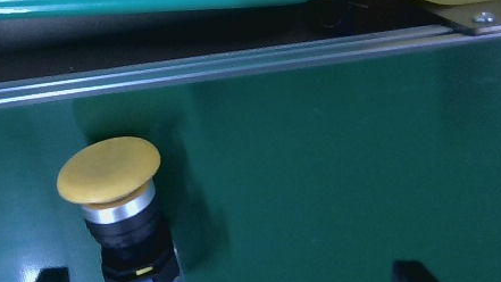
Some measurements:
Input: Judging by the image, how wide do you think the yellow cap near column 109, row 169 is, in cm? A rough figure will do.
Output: 4 centimeters
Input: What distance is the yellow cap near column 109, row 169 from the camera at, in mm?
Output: 193 millimeters
